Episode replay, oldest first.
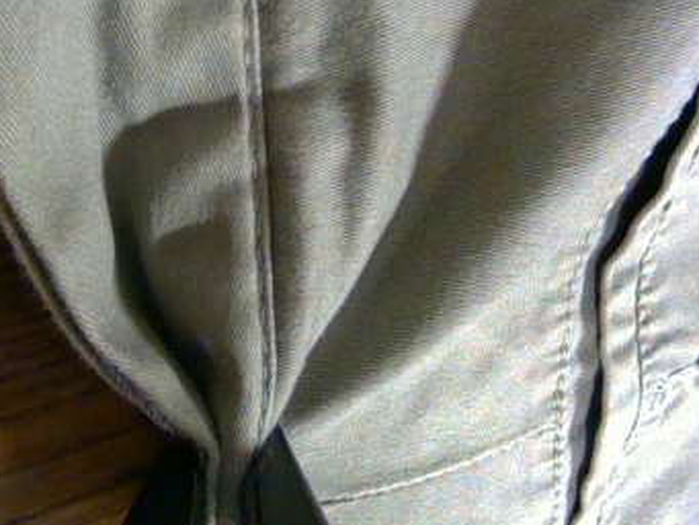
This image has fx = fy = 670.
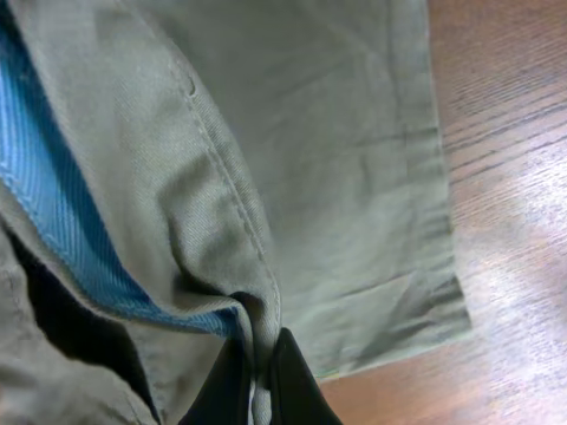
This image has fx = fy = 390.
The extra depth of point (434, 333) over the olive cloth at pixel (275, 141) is 5.2 centimetres.
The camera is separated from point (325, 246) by 25.2 centimetres.
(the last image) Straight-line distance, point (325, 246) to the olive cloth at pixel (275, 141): 7.5 centimetres.
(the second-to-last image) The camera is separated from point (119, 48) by 7.3 centimetres.
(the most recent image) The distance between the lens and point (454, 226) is 25.8 centimetres.
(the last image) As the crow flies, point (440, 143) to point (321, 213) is 8.4 centimetres.
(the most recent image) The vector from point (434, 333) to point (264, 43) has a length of 22.8 centimetres.
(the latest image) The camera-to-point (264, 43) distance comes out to 21.3 centimetres.
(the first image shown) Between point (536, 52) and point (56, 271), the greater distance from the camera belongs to point (536, 52).
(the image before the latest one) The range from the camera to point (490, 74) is 10.7 centimetres.
